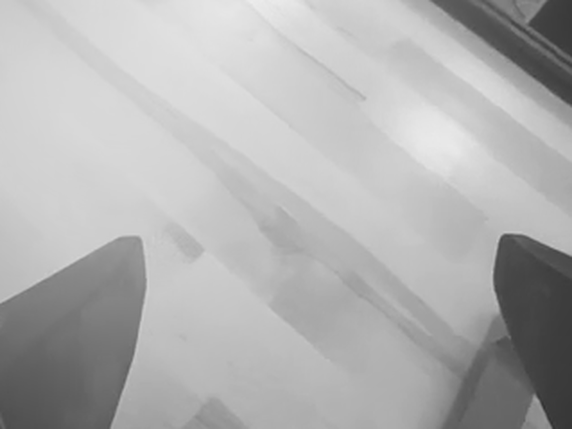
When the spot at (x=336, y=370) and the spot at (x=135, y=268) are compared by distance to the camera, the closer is the spot at (x=135, y=268).
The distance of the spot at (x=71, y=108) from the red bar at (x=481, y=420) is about 23.2 centimeters.
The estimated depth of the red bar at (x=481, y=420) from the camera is 24.7 centimeters.
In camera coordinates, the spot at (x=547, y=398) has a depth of 9.5 centimeters.
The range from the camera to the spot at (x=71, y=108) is 28.0 centimeters.
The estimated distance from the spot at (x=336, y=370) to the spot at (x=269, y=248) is 6.2 centimeters.
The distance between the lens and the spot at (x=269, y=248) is 27.5 centimeters.
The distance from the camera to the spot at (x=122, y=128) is 28.4 centimeters.
